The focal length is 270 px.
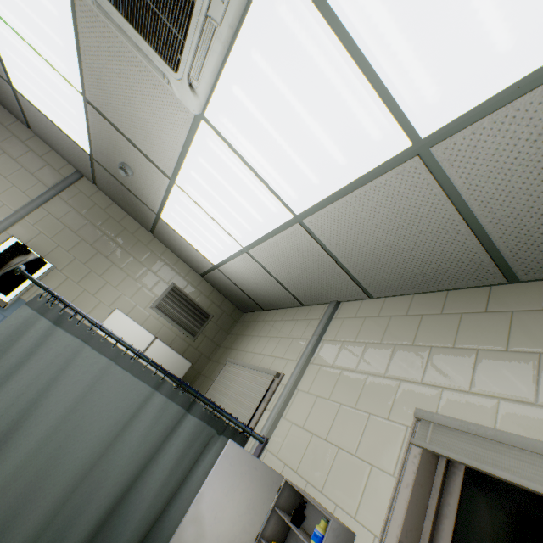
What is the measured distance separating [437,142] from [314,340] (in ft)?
5.99

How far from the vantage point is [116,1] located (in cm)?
147

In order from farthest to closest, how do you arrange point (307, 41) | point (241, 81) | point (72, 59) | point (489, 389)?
1. point (72, 59)
2. point (241, 81)
3. point (489, 389)
4. point (307, 41)

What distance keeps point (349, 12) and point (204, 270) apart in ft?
11.7

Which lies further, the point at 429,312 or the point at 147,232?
the point at 147,232

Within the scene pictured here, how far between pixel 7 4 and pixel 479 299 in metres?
3.97

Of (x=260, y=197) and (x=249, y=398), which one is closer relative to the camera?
(x=260, y=197)

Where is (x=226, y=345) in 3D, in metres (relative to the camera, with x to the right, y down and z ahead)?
(-0.70, 1.17, 4.29)

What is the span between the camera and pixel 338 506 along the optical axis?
142 centimetres

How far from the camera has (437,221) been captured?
1518mm

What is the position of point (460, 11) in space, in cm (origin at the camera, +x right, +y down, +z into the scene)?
(63, -87, 91)

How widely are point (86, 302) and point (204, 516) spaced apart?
3.27 meters

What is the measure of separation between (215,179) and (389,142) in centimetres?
145

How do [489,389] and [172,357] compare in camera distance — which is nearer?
[489,389]

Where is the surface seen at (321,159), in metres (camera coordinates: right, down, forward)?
(0.30, -0.67, 1.61)

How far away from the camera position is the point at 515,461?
1016 mm

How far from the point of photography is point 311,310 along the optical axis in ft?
10.1

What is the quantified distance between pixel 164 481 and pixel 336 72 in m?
2.14

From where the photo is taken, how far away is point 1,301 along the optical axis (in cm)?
318

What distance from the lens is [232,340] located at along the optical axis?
167 inches

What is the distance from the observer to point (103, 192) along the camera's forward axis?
397cm

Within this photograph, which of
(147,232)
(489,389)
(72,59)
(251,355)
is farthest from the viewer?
(147,232)

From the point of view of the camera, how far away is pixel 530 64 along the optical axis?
912 millimetres
